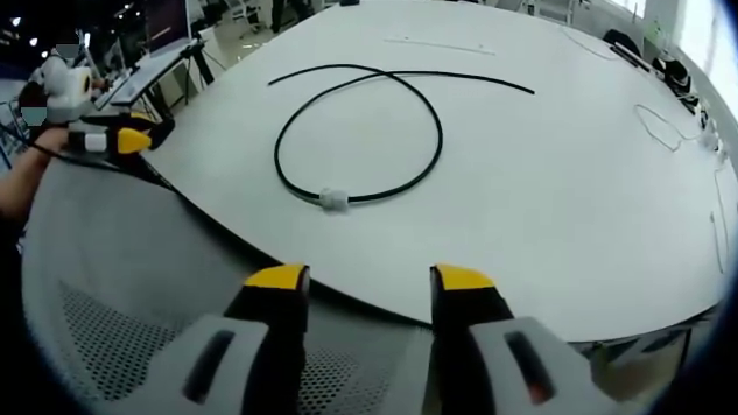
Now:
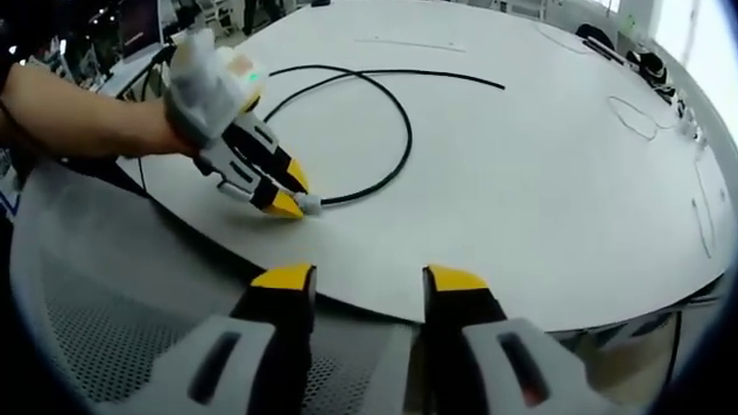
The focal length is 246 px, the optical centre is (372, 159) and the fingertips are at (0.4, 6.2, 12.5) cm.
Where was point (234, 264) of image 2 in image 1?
[257, 258]
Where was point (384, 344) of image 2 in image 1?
[403, 347]
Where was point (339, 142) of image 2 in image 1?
[368, 141]
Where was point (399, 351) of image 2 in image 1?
[419, 354]
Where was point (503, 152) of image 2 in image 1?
[530, 157]
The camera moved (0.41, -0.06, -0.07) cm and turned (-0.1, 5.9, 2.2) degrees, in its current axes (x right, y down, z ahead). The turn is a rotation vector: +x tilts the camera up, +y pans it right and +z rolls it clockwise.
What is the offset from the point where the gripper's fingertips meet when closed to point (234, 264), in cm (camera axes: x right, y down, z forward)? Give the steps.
In image 1: (257, 258)
Lens distortion: too large to triangulate
Depth ≈ 22.8 cm
Right of the camera ≈ -15.5 cm
Down from the camera ≈ 11.8 cm
Offset = (right, down, depth) - fingertips = (-15.5, 11.8, 22.8) - (0.4, 6.2, 12.5) = (-15.9, 5.6, 10.3) cm
Between the fingers? no
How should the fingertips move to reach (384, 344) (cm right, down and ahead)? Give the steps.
In image 1: (403, 347)
Lens distortion: too large to triangulate
Depth ≈ 15.8 cm
Right of the camera ≈ 0.9 cm
Down from the camera ≈ 15.0 cm
Offset = (right, down, depth) - fingertips = (0.9, 15.0, 15.8) - (0.4, 6.2, 12.5) = (0.5, 8.8, 3.3) cm
Between the fingers? no
